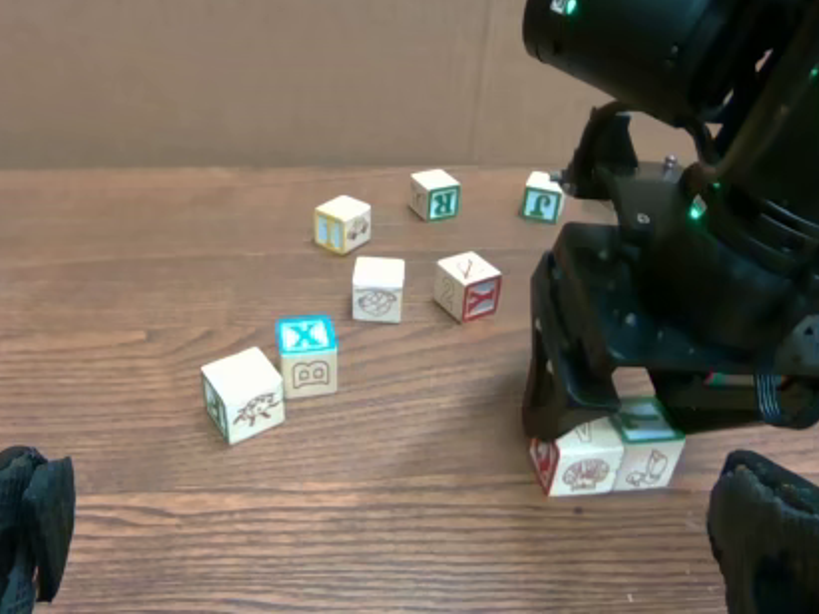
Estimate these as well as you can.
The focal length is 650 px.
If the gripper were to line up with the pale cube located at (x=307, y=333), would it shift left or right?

left

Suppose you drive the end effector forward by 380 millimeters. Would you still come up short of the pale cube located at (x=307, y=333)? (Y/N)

N

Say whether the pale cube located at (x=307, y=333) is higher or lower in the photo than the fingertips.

higher

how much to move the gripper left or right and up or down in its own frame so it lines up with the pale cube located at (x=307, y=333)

32 millimeters left, 116 millimeters down

